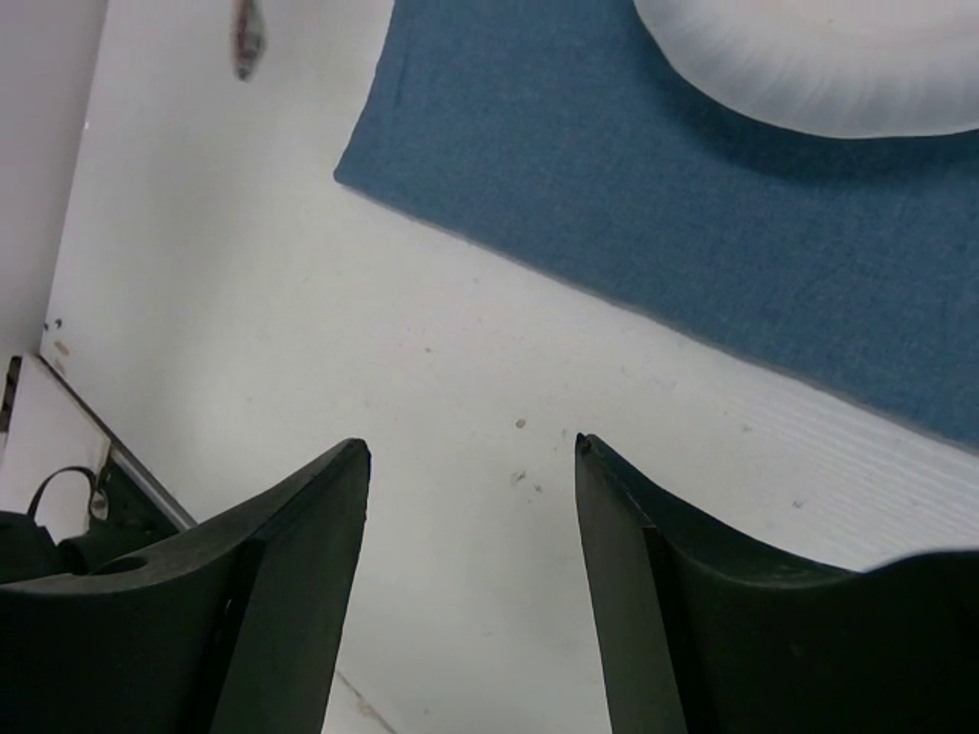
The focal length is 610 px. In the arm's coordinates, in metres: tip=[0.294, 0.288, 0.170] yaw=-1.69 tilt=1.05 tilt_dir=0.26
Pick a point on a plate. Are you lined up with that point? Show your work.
Plate: at (817, 68)
Spot straight below the gripper: (656, 430)
Error right in the image ~ 0.074 m
Error up in the image ~ 0.122 m
Image right, in the arm's axes = (cos(yaw), sin(yaw)) = (cos(-1.69), sin(-1.69)) = (-0.119, -0.993)
Image up, in the arm's axes = (-sin(yaw), cos(yaw)) = (0.993, -0.119)
Move = error right * image right + error up * image up = 0.074 * (-0.119, -0.993) + 0.122 * (0.993, -0.119) = (0.112, -0.088) m
Target = tip + move = (0.294, 0.288) + (0.112, -0.088) = (0.406, 0.200) m
Distance to move = sqrt(0.112**2 + (-0.088)**2) = 0.142 m
Lined up (within 0.02 m)? 0.142 >= 0.02, so no
